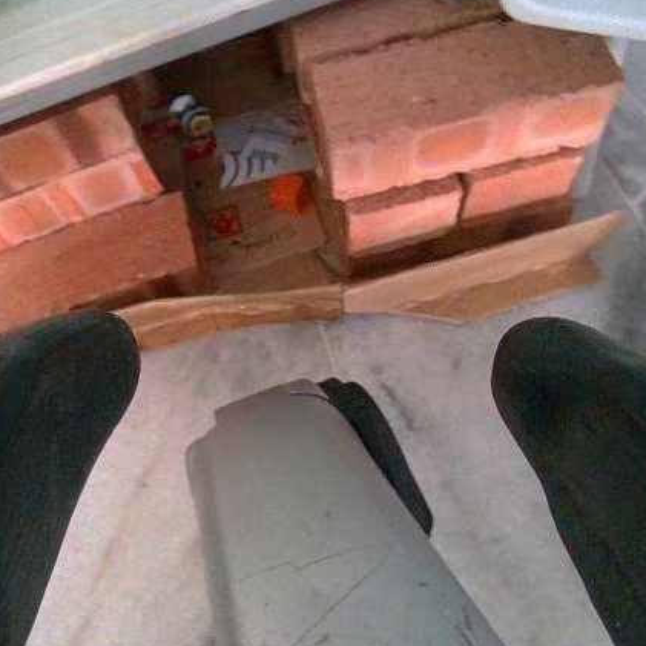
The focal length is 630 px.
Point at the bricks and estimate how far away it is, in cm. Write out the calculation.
Location: (450, 111)
Edges: (449, 29), (481, 170)
Span in pixels = √((481 - 449)² + (170 - 29)²) = 145 px
True span ≈ 10.1 cm
Depth = focal length · true span / span in pixels = 630 · 10.1 / 145 = 43.9 cm
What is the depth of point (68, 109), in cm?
48.4
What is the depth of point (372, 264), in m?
0.54
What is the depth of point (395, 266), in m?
0.54
